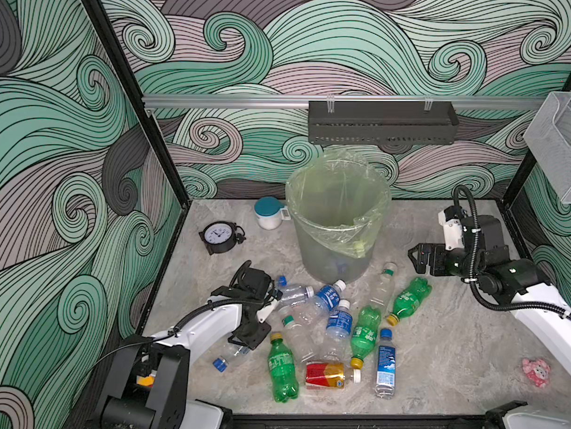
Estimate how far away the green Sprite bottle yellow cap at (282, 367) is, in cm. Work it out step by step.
Opposite edges: (277, 333), (287, 401)
True span ≈ 16.2 cm
Span in pixels = √((287 - 277)² + (401 - 333)²) = 69 px
Focal length ≈ 340 px
Distance from the camera = focal length × true span / span in pixels = 340 × 16.2 / 69 = 79.8 cm
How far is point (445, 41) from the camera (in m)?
0.866
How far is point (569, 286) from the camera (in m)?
0.969
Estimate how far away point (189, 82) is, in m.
0.949
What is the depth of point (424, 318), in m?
0.947
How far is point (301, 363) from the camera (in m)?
0.812
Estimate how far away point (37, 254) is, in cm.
65.4
